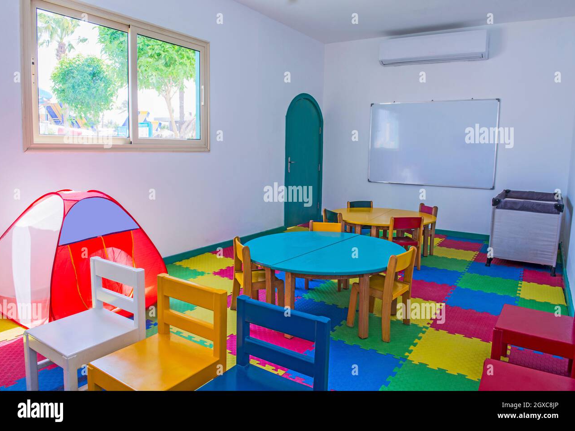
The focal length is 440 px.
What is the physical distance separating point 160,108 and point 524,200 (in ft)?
14.3

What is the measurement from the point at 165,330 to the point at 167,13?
3.82 meters

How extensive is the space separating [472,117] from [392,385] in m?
5.24

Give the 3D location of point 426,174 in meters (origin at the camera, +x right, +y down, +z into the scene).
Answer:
(2.25, -0.66, 7.11)

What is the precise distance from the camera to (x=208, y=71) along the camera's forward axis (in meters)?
5.31

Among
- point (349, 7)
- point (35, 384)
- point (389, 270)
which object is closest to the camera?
point (35, 384)

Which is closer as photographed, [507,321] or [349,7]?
[507,321]

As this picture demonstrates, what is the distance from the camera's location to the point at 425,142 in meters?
7.05

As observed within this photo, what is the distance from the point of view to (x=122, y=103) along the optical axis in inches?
176

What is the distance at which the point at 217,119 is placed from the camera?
5.54 meters

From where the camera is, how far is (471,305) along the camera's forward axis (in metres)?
3.93

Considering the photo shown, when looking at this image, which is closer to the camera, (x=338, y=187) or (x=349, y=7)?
(x=349, y=7)

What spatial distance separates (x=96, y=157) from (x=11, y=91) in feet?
2.93

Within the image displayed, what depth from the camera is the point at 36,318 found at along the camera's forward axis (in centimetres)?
310

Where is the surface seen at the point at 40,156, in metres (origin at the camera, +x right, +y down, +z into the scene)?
(-2.08, -0.50, 3.70)

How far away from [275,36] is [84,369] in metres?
5.38

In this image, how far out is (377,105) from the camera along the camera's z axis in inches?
291

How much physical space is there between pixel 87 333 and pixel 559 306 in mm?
3879

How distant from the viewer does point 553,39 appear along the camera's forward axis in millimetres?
6004

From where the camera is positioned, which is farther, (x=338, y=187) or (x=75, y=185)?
(x=338, y=187)

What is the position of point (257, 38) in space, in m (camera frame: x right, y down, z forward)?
(-0.41, -2.45, 6.09)

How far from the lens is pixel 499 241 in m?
5.23

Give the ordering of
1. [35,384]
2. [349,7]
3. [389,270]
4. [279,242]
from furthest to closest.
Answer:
[349,7]
[279,242]
[389,270]
[35,384]
